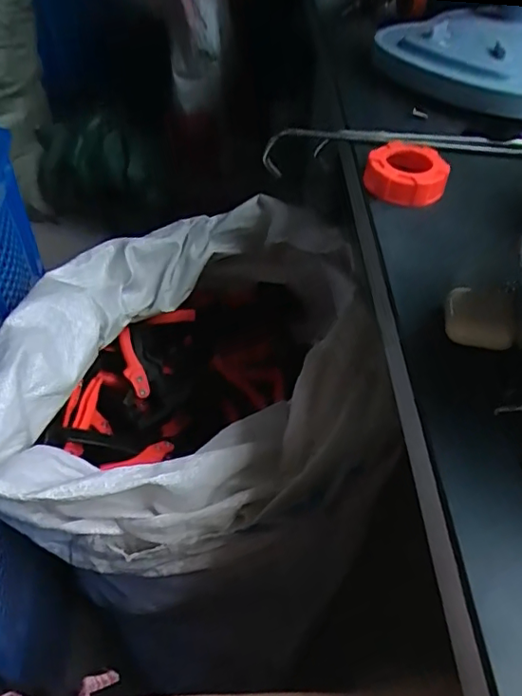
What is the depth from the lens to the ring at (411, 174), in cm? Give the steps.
Opposite edges: (363, 173), (449, 173)
True size across the line of sight ≈ 7.3 cm
Size in the image = 449 - 363 = 86 px
Focal length ≈ 550 px
Depth = focal length · true size / size in the image = 550 · 7.3 / 86 = 46.7 cm
